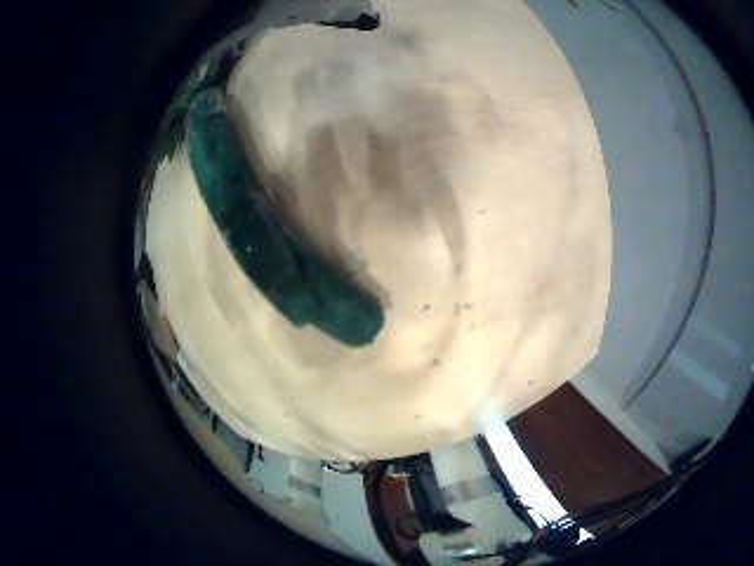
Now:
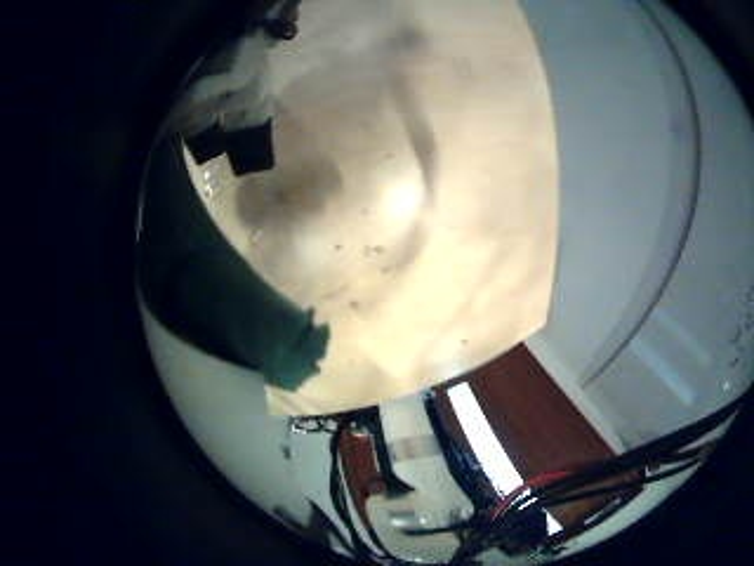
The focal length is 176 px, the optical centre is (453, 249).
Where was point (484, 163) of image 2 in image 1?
[550, 212]
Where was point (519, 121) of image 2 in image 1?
[574, 166]
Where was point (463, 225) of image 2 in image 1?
[534, 273]
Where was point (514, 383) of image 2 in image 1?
[552, 416]
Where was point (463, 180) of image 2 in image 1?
[534, 230]
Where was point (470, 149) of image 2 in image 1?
[539, 200]
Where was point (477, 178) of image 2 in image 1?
[545, 227]
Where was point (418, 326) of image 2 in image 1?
[485, 375]
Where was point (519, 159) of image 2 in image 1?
[577, 203]
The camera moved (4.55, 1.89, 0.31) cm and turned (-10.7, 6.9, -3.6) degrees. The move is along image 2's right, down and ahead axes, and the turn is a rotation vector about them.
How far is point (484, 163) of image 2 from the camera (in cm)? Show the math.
Match in image 1: (550, 212)
Lens distortion: too large to triangulate
Depth by eye: about 14.2 cm
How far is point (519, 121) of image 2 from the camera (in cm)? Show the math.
Match in image 1: (574, 166)
Lens distortion: too large to triangulate
Depth by eye: about 13.6 cm
